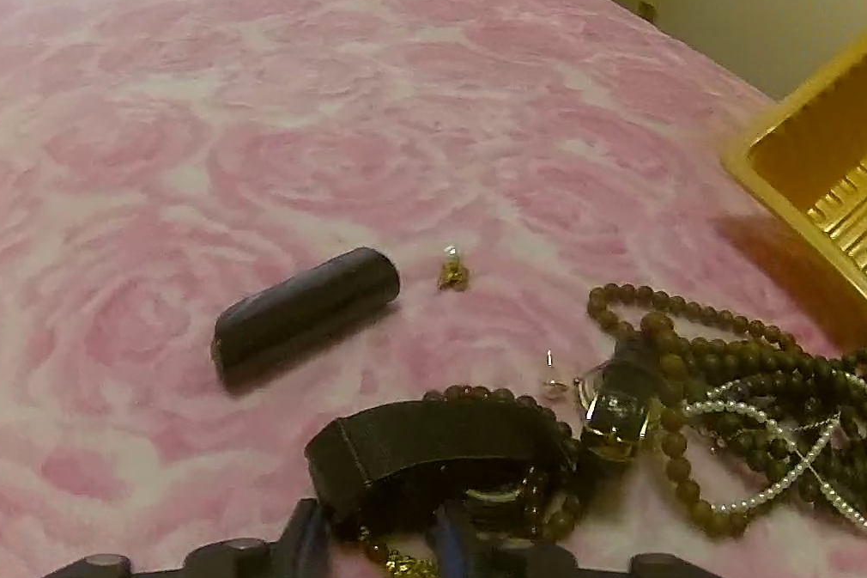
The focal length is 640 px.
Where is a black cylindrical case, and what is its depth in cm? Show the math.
Position in the image: (306, 320)
Opposite edges: (285, 280), (319, 346)
Apparent size = sqrt((319 - 285)^2 + (346 - 280)^2) = 74 px
Actual size ≈ 2.5 cm
Distance from the camera = focal length * actual size / apparent size = 640 * 2.5 / 74 = 21.6 cm
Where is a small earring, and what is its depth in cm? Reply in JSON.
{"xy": [452, 269], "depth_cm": 25.1}
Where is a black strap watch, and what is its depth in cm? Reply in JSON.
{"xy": [435, 449], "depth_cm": 16.0}
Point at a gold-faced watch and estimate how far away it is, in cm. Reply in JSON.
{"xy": [615, 410], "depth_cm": 16.1}
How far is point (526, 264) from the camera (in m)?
0.264
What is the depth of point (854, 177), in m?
0.286
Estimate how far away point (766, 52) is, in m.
1.280
